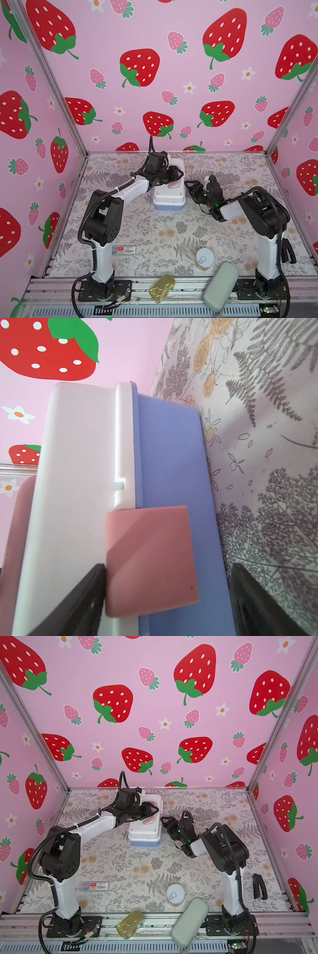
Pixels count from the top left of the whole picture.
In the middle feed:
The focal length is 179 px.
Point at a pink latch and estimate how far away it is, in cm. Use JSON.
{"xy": [151, 560], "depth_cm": 9.7}
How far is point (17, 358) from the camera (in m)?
0.33
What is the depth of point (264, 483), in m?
0.11
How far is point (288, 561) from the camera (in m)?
0.09
